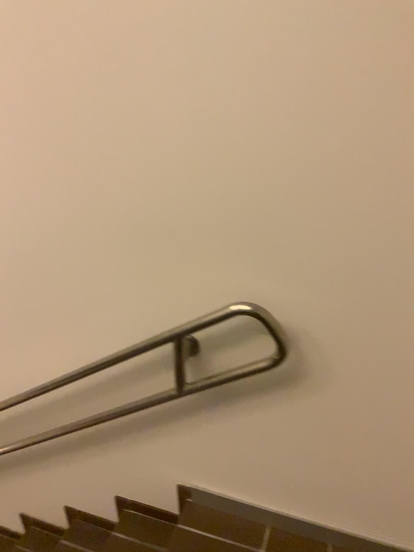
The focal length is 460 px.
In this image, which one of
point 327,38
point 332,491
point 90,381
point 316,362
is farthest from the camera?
point 90,381

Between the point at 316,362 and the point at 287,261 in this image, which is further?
the point at 316,362

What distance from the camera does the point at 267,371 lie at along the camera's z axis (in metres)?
1.28

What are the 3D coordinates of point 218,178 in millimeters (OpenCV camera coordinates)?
(27, -212, 1070)

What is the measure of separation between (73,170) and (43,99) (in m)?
0.18

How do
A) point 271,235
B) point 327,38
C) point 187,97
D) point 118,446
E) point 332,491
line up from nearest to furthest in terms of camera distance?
1. point 327,38
2. point 187,97
3. point 271,235
4. point 332,491
5. point 118,446

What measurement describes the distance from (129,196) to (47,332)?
2.07 ft

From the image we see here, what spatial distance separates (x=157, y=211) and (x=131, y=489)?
47.1 inches

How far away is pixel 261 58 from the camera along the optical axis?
0.92 metres

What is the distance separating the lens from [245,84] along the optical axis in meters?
0.95

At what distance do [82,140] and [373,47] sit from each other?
0.69 metres

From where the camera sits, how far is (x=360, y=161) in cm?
95

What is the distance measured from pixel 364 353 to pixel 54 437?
1.27 m

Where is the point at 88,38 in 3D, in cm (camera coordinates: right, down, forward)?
(-26, -51, 102)

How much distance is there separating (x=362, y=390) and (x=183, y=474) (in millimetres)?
777

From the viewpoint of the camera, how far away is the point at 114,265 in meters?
1.30

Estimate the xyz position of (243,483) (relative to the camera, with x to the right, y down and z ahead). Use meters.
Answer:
(0.13, 0.72, 1.54)

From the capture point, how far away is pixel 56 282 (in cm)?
141

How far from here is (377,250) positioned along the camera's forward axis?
102 centimetres

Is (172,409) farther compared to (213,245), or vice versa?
(172,409)

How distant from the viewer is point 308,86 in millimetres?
913

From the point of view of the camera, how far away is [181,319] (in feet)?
4.29

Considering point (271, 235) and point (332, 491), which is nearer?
point (271, 235)
